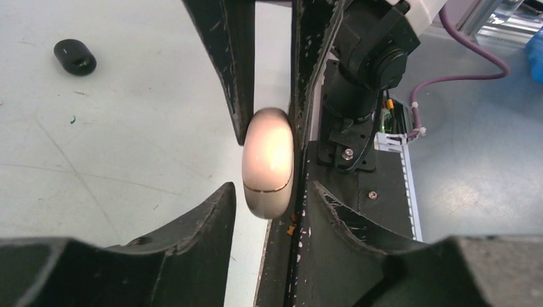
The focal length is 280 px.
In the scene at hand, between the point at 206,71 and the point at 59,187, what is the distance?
0.232m

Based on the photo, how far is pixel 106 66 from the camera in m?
0.384

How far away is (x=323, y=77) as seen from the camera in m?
0.412

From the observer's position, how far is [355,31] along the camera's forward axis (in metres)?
0.266

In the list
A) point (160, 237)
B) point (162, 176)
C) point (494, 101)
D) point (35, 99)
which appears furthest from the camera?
point (494, 101)

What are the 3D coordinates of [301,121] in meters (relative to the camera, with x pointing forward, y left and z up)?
(0.129, -0.013, 0.015)

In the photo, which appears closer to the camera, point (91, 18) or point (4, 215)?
point (4, 215)

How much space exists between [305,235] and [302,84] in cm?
19.5

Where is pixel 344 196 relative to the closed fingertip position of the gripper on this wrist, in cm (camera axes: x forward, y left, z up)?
(15.6, -8.1, -2.9)

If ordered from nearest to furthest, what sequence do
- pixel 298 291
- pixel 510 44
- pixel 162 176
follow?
pixel 298 291
pixel 162 176
pixel 510 44

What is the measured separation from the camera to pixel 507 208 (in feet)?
1.051

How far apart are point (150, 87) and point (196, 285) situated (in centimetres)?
34.8

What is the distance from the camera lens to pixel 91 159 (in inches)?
11.79

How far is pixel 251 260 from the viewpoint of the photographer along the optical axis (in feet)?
0.851

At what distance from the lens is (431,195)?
319 mm

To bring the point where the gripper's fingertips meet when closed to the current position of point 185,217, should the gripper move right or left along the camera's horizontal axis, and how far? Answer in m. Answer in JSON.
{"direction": "left", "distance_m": 0.028}

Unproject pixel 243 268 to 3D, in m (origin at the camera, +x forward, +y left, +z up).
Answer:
(0.254, 0.028, -0.106)

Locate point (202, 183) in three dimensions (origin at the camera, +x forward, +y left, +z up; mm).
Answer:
(299, 77, -32)

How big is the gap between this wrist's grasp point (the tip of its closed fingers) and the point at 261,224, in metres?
0.143

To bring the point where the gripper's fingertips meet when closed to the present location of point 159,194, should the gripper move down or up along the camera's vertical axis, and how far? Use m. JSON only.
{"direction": "down", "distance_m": 0.025}

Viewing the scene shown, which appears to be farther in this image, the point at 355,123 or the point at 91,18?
the point at 91,18

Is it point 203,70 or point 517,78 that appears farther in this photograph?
point 517,78

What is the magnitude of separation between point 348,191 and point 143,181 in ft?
0.733

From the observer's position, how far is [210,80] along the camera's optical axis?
0.392 meters

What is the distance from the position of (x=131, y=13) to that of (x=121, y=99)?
20.8cm

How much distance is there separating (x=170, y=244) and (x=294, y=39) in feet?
0.269

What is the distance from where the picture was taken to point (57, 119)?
32.4 cm
